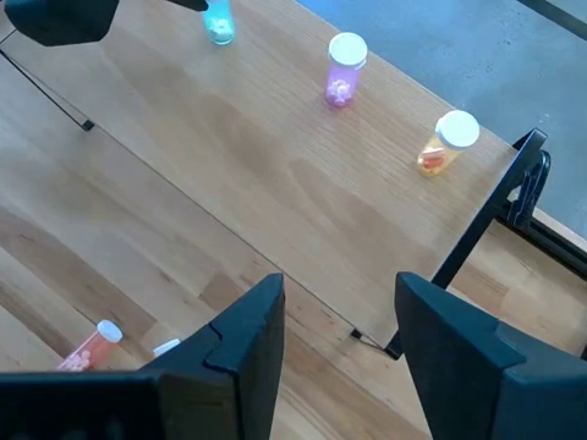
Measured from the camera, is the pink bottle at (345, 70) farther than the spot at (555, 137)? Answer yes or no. No
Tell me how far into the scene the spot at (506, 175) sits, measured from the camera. 28.1cm
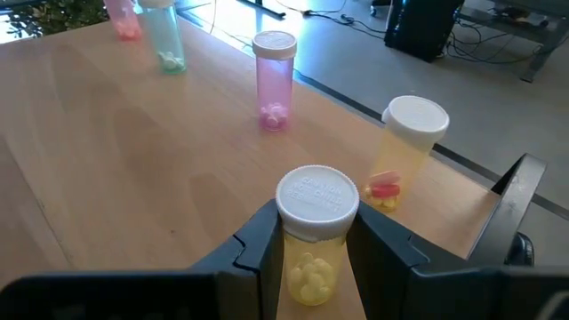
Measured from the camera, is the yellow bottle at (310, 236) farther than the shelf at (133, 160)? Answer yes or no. No
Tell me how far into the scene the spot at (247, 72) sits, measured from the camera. 26.0cm
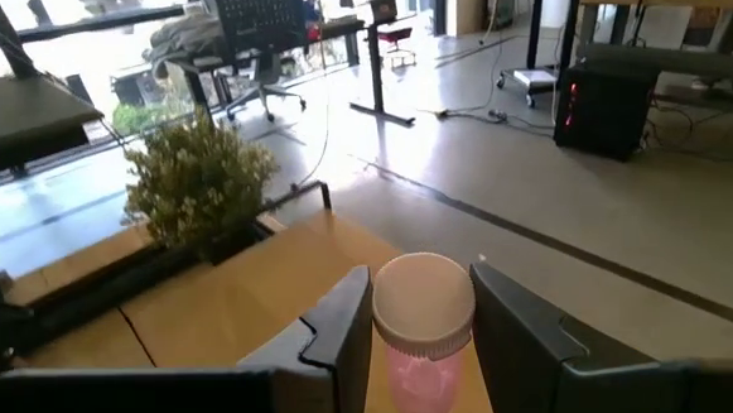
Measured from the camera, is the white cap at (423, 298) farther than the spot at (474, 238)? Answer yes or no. No
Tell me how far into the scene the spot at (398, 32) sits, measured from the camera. 392.0cm
